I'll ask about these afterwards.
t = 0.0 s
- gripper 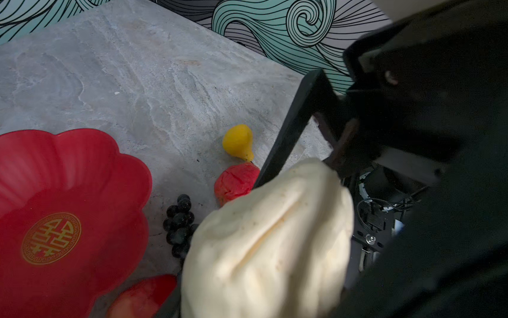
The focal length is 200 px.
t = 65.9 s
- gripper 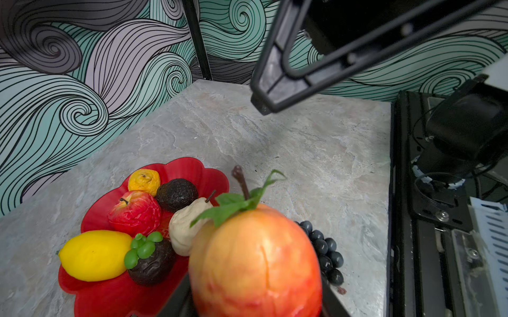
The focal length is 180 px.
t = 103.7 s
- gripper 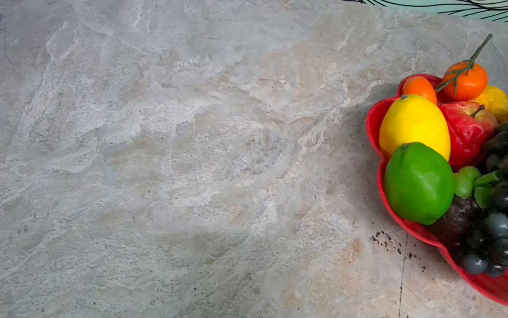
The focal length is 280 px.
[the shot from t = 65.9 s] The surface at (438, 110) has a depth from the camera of 253 millimeters.
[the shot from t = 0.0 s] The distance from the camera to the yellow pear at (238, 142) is 326 millimeters.
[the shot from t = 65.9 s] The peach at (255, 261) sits 55 millimeters from the camera.
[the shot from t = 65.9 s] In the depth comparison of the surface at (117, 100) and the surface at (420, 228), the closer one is the surface at (420, 228).
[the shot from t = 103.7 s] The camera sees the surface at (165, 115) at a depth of 327 millimeters.
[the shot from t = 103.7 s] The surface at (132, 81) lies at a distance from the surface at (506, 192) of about 387 millimeters.
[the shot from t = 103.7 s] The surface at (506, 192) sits 188 millimeters from the camera.
